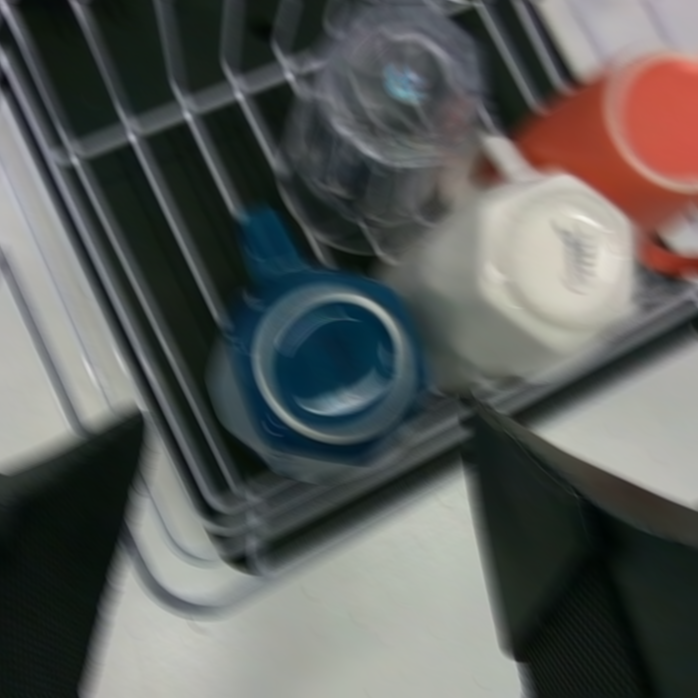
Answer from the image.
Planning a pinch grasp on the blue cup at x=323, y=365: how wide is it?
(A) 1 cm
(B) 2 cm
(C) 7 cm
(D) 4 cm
(C) 7 cm
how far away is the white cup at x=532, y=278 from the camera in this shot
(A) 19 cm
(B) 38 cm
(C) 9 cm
(A) 19 cm
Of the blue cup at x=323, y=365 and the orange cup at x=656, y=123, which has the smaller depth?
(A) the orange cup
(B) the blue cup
(B) the blue cup
